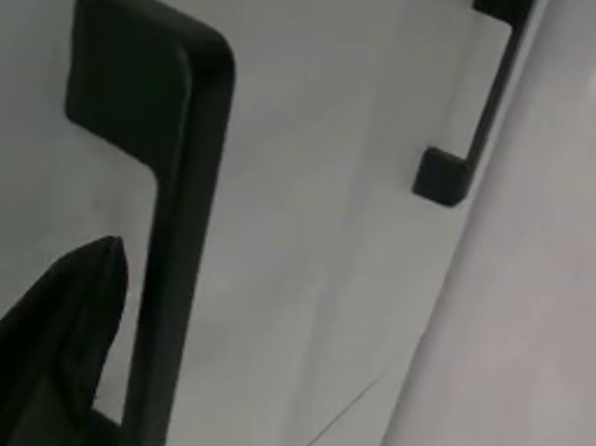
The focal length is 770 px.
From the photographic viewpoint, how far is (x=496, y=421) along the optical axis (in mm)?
580

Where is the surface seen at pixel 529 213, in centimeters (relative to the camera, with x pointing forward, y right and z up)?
(52.7, 16.3, 0.6)

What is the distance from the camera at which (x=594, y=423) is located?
1.759 ft

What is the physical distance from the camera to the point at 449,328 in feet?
1.917

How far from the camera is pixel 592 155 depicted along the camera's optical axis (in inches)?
19.49

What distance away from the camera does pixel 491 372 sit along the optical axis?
1.879 ft

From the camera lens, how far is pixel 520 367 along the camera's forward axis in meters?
0.559

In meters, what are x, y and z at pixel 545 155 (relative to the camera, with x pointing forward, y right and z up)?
(0.511, 0.168, 0.045)

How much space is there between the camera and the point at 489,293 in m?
0.559

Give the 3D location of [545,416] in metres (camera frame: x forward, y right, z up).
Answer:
(0.557, 0.190, -0.148)

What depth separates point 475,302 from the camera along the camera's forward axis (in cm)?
56.6

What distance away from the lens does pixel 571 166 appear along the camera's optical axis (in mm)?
505
